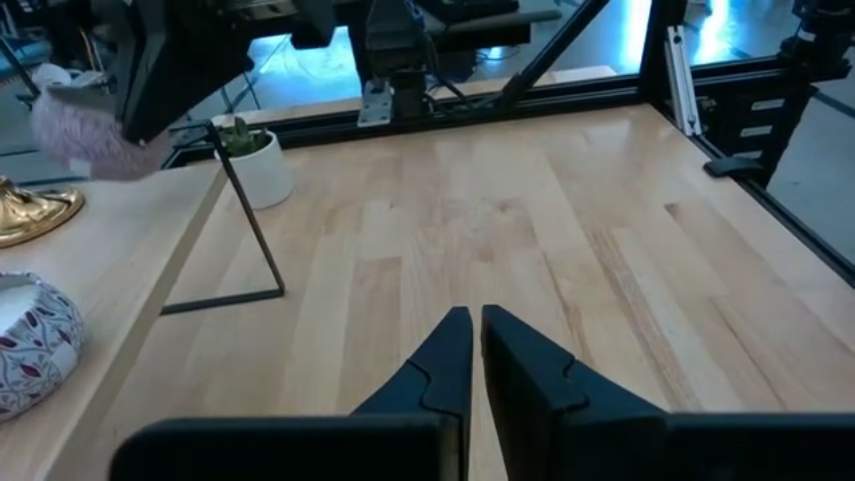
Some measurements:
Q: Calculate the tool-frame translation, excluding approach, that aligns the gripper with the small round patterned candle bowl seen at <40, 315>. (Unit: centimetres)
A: 16.5cm left, 2.9cm down
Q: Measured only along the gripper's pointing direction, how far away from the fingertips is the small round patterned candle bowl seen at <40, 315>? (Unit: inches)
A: 2.1in
